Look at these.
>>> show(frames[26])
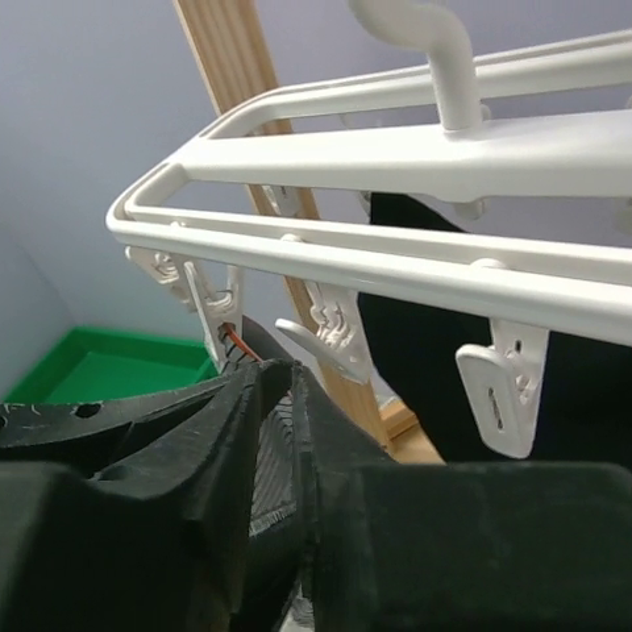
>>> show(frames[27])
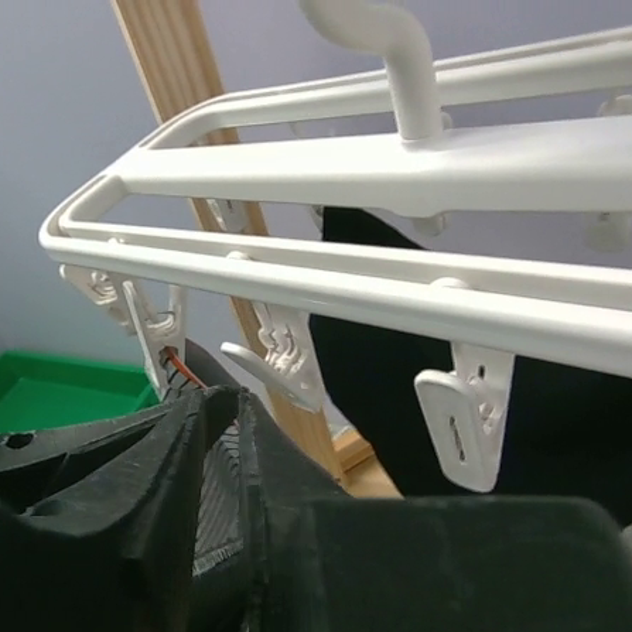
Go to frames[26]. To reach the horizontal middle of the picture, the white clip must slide left.
